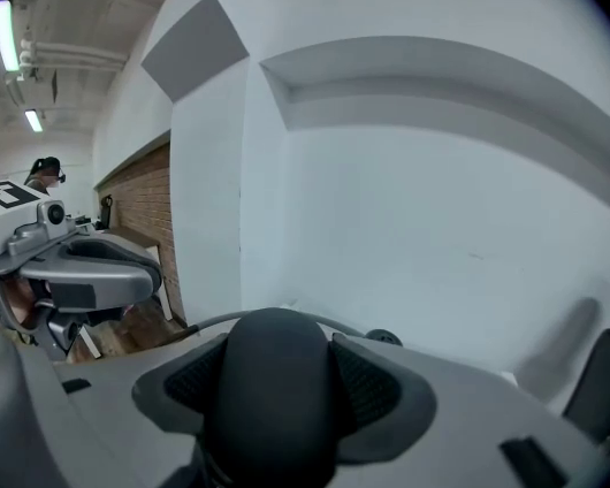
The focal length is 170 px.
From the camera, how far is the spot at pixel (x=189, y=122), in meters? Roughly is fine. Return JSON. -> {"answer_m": 0.41}
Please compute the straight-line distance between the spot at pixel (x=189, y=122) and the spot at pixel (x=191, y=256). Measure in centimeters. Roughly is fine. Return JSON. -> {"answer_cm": 45}
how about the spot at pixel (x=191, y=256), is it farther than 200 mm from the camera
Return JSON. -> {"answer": true}
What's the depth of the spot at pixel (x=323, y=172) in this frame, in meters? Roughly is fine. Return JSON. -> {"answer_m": 0.47}
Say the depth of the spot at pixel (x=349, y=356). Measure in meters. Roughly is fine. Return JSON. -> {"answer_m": 0.09}
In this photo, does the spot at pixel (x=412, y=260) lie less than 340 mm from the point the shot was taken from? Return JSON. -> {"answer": false}
